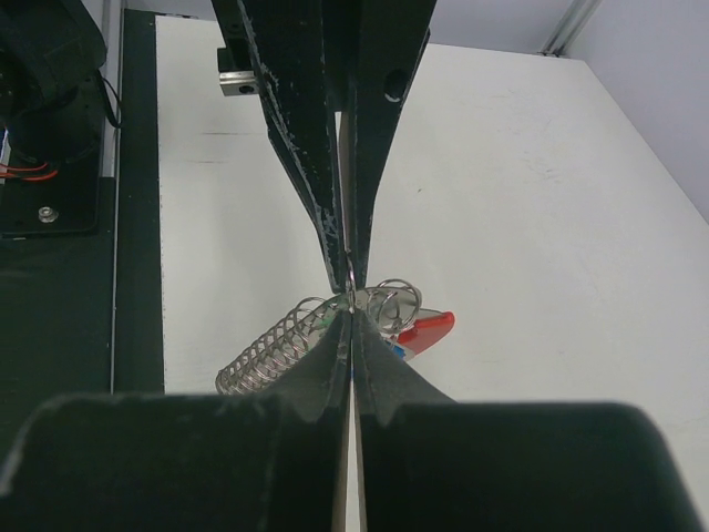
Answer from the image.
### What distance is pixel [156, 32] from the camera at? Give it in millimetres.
Approx. 522mm.

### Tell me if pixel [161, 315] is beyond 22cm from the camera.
Yep.

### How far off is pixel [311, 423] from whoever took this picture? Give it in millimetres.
Approx. 41mm.

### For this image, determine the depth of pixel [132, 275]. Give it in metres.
Approx. 0.359m.

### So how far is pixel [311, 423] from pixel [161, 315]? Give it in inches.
Approx. 13.5in.

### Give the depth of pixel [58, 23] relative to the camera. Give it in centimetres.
Approx. 29.1cm.

